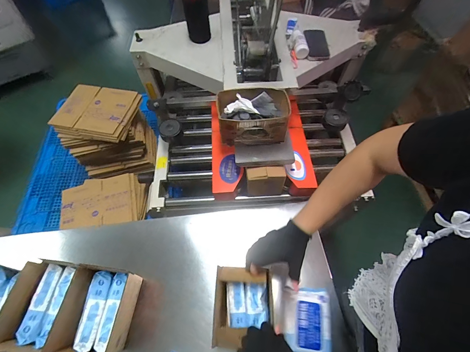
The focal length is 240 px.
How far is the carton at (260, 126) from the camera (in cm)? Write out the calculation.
Edges: (217, 112), (291, 112)
Real size ≈ 21.9 cm
Size in the image = 291 - 217 = 74 px
Distance from the camera = focal length · real size / size in the image = 240 · 21.9 / 74 = 71.0 cm
